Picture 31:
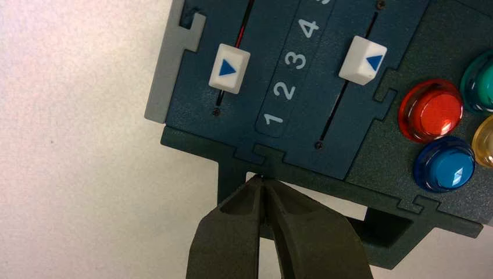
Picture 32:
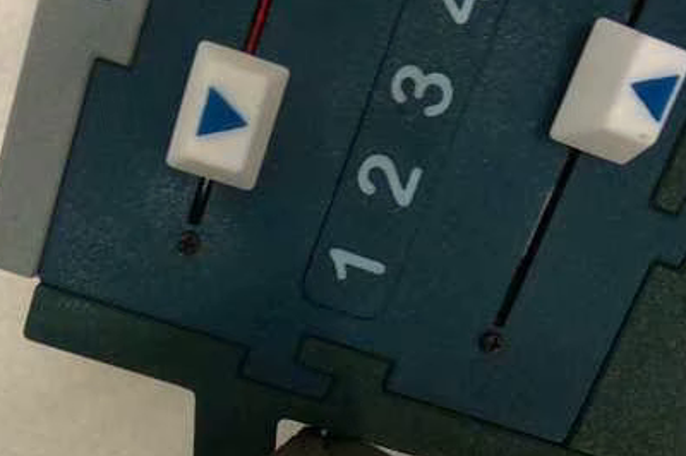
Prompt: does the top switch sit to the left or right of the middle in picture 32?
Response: right

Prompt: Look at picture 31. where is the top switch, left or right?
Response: right

